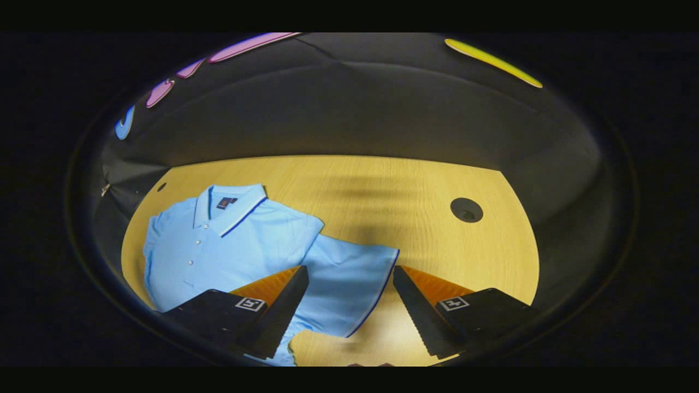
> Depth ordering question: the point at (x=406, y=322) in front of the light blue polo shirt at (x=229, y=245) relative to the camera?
Yes
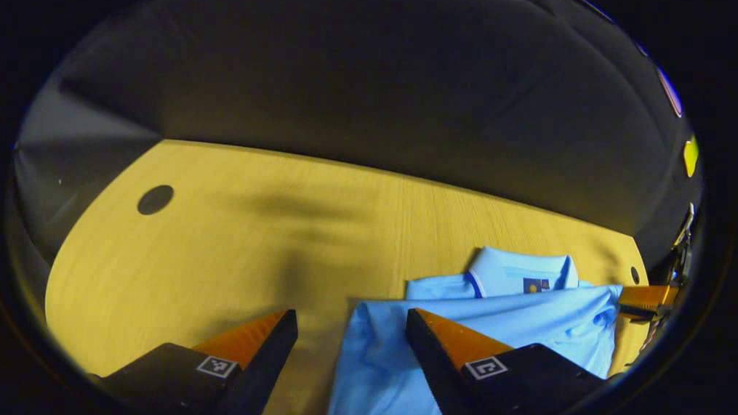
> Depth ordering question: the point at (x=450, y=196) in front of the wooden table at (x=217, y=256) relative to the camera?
No
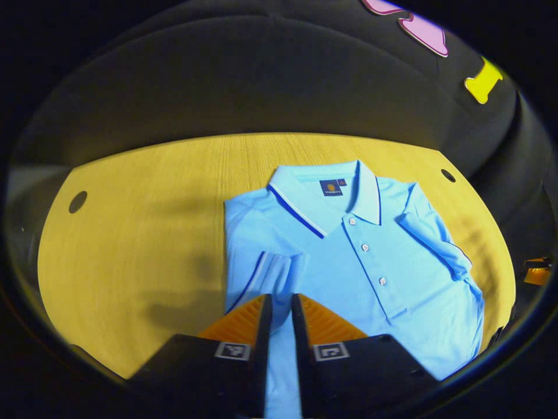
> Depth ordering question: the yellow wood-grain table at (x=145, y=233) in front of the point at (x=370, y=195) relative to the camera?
Yes
